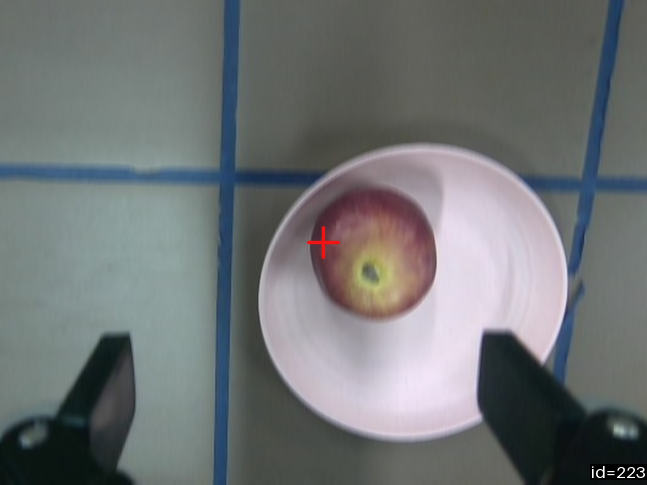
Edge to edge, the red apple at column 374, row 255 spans 6.9 cm.
